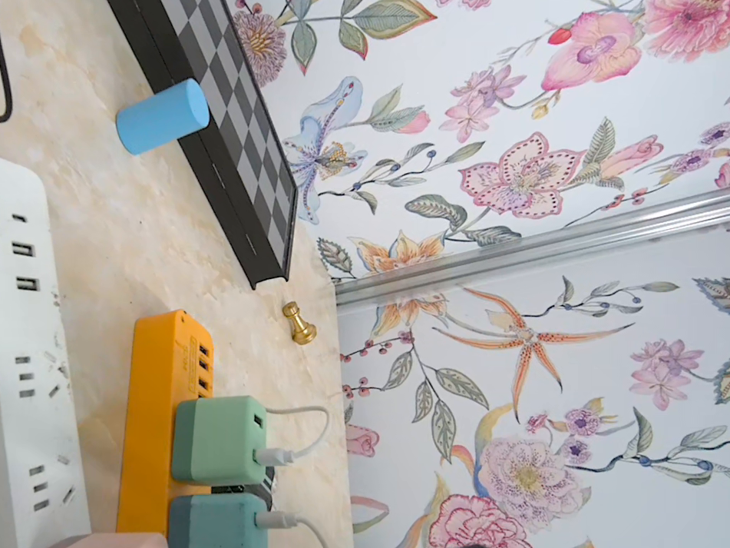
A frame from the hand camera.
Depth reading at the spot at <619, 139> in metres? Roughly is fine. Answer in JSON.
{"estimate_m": 0.81}

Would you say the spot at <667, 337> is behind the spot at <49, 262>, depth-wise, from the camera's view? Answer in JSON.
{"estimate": true}

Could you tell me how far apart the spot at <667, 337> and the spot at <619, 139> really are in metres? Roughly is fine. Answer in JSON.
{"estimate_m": 0.26}

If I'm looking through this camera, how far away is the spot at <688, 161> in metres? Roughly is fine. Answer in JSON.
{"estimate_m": 0.86}

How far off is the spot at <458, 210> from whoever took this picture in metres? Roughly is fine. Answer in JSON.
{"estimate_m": 0.88}

